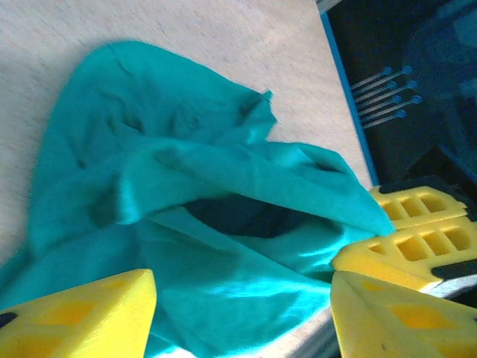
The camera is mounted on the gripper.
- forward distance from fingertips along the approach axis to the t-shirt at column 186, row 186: 1.7 in
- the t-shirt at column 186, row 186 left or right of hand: left
